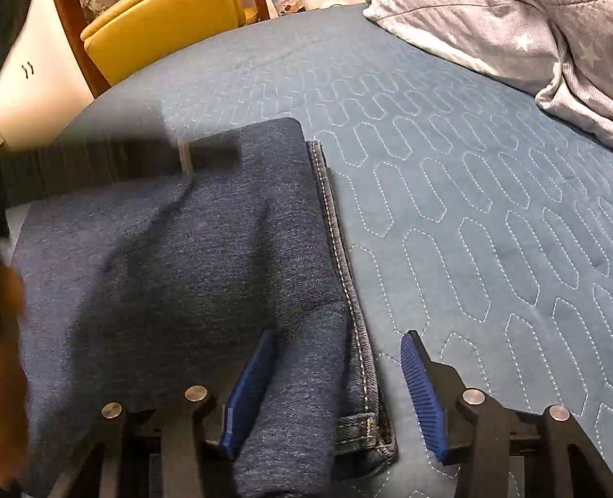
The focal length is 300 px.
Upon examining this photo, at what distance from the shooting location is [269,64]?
0.443 metres

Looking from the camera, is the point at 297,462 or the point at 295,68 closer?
the point at 297,462

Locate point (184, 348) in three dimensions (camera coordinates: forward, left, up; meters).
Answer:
(0.111, 0.050, -0.039)

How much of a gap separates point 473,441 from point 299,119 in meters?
0.281

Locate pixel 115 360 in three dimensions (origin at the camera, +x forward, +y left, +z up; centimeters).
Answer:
(10.9, 8.8, -4.8)

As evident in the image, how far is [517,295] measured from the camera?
0.122 meters

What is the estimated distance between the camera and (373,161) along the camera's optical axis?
0.675ft

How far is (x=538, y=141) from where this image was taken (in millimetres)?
192

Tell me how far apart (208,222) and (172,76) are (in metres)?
0.734

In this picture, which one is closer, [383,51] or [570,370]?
[570,370]

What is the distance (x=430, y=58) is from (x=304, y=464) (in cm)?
47.8

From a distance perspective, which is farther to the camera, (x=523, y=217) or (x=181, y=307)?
(x=523, y=217)

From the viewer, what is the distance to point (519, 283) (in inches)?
4.91

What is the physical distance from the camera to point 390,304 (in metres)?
0.136

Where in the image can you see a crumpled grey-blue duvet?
[605, 40]

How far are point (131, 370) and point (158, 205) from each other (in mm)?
91

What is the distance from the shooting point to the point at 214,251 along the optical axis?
0.132 meters

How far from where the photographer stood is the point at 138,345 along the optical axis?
0.113 meters

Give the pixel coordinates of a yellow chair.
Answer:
(168, 16)

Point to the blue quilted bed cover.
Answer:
[484, 210]
